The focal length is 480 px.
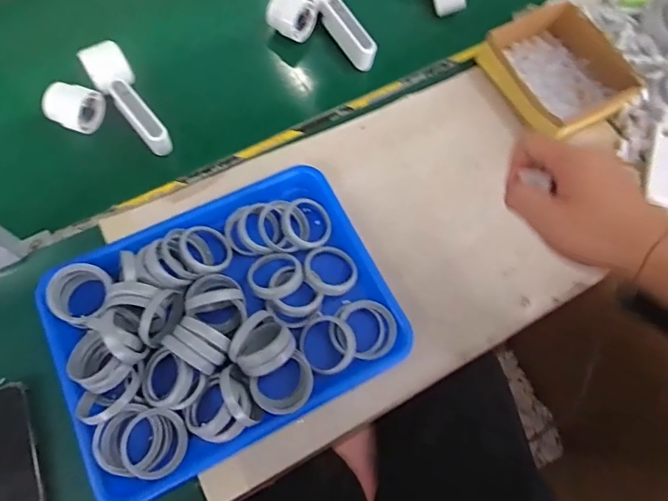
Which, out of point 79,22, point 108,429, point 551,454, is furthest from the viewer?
point 551,454

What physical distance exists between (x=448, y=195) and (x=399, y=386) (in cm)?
24.3

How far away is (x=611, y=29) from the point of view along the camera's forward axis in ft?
2.365

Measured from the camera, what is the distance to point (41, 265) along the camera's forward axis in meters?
0.535

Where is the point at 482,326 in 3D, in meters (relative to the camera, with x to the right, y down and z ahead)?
(0.168, 0.085, 0.565)

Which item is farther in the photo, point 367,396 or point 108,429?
point 367,396

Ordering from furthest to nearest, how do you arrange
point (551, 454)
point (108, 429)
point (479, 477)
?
point (551, 454) → point (479, 477) → point (108, 429)

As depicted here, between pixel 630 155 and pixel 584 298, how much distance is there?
0.568 meters

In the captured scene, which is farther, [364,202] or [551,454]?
[551,454]

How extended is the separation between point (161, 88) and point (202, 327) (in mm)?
409

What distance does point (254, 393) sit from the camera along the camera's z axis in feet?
1.573

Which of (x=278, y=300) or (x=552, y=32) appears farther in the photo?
(x=552, y=32)

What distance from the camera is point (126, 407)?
467mm

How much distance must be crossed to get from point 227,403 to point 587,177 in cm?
35.7

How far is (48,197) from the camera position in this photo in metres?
0.628

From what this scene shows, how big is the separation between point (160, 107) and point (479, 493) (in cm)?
64.7

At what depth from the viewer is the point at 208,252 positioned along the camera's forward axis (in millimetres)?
549

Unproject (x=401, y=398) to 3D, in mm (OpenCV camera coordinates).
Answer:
(73, 160, 537)

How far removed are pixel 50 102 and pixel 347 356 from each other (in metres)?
0.470

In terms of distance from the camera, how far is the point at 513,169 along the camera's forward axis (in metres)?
0.408

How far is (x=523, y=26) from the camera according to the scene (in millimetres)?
683

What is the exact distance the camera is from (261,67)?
2.387 feet

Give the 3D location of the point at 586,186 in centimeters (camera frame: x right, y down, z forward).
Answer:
(18.3, -4.7, 35.5)
